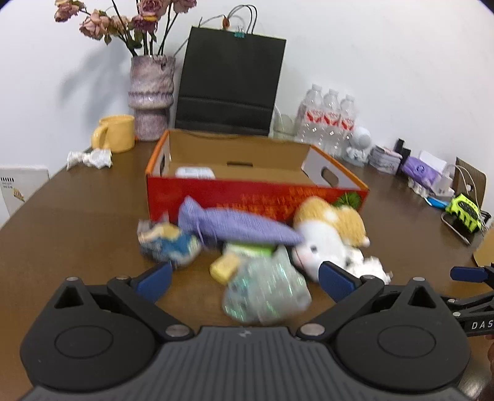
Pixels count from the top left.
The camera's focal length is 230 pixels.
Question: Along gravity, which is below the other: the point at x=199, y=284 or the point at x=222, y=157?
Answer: It's the point at x=199, y=284.

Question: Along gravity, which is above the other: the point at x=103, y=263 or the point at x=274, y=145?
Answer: The point at x=274, y=145 is higher.

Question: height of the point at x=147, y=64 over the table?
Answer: Its height is 217 millimeters.

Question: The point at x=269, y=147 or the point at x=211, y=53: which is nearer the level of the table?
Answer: It's the point at x=269, y=147.

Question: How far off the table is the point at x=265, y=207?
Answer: Its height is 35 millimeters.

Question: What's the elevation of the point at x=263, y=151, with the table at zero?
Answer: Its height is 43 millimeters.

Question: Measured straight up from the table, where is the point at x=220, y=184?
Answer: Its height is 67 millimeters.

